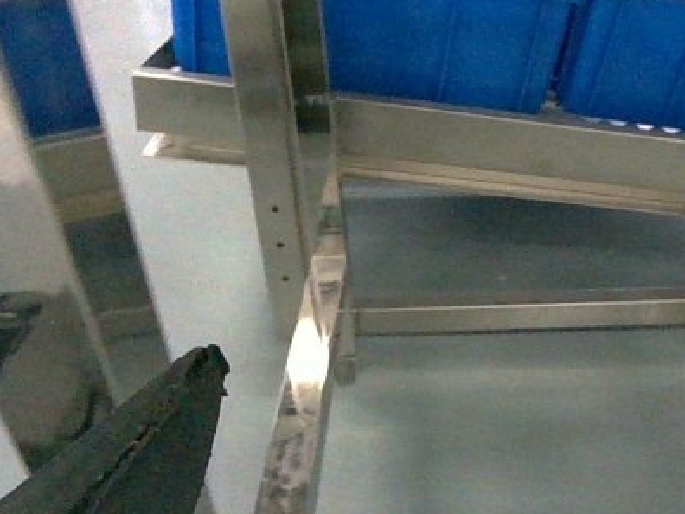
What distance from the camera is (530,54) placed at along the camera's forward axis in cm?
78.5

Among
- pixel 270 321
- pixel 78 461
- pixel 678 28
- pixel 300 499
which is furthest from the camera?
pixel 270 321

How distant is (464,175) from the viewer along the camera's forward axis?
837mm

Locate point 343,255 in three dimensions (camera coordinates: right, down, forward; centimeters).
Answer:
(0.2, -0.3, 76.3)

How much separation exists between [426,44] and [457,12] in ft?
0.169

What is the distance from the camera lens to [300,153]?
75.6 centimetres

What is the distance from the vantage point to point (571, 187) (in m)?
0.833

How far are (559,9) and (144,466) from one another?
0.776m

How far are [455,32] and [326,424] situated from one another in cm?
45.9

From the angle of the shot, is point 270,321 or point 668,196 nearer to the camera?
point 668,196

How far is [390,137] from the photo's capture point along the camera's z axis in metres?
0.811

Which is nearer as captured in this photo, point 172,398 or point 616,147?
point 172,398

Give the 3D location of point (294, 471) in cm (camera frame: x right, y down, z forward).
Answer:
(-3.5, 16.4, 55.1)

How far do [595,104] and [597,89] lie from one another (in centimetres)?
2.2

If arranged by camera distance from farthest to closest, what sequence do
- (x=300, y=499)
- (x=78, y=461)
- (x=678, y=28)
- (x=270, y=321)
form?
1. (x=270, y=321)
2. (x=678, y=28)
3. (x=300, y=499)
4. (x=78, y=461)

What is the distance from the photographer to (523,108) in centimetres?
83.1

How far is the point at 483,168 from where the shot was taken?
2.715ft

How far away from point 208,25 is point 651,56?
0.524 meters

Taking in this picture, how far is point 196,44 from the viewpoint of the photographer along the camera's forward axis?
0.810 metres

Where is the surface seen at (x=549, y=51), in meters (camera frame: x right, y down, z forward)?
(0.243, -0.244, 0.780)

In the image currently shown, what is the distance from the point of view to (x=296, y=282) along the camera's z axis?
0.858 meters

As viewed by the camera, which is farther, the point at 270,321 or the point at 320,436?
the point at 270,321

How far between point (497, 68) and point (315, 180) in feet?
0.885
